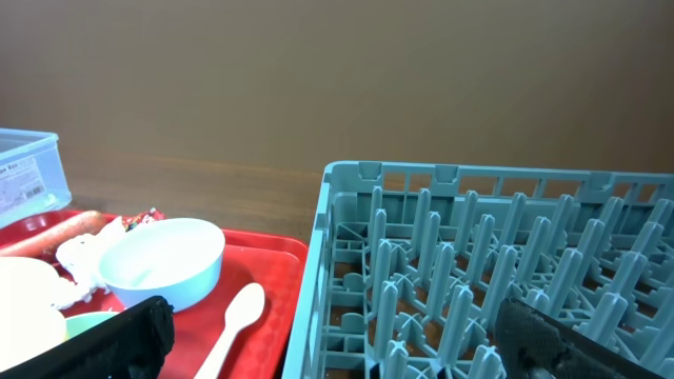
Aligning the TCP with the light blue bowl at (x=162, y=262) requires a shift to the left.
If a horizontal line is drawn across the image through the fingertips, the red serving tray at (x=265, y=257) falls above it.
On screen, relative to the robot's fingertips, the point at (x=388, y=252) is higher.
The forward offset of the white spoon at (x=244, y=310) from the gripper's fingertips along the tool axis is 173 mm.
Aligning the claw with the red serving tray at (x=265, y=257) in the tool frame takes 83 mm to the left and 175 mm down.
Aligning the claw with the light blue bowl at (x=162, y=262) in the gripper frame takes 195 mm to the left and 165 mm down.
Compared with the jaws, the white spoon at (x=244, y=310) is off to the left.
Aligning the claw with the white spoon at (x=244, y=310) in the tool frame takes 85 mm to the left and 167 mm down.
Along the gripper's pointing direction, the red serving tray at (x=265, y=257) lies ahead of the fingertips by 267 mm.
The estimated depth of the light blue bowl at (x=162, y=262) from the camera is 384 mm.
